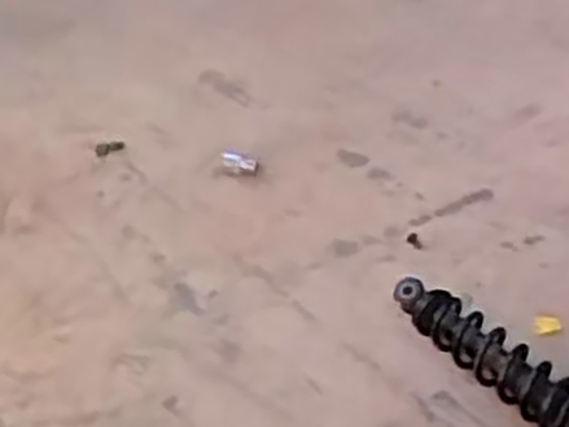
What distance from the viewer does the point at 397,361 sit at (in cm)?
82.2

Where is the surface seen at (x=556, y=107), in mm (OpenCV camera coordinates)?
(319, -124, 1118)

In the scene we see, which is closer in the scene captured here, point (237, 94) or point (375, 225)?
point (375, 225)

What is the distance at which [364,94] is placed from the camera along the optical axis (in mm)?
1112

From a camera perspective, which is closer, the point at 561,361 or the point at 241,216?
the point at 561,361

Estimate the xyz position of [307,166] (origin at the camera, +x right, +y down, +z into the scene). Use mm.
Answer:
(26, -50, 1045)

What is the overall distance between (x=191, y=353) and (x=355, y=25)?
2.036 ft

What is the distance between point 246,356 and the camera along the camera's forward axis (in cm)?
84.6

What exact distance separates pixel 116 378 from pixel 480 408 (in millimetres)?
302

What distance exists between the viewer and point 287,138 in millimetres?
1080

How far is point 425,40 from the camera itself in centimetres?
124.6

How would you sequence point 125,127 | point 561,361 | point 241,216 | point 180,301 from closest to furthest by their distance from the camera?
point 561,361
point 180,301
point 241,216
point 125,127

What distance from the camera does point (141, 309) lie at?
900 mm

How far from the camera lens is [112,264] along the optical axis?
951 mm

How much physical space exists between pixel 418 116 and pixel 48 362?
1.678 feet

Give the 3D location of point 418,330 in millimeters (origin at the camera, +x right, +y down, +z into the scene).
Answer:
(115, 100, 834)

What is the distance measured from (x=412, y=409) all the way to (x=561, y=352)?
153mm

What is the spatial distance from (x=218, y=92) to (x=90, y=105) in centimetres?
15.1

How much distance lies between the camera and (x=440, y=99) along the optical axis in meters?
1.15

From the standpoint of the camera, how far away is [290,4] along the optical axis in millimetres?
1418

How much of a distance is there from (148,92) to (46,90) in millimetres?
126

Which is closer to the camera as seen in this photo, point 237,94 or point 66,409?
point 66,409

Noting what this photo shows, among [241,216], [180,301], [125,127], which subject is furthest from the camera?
[125,127]
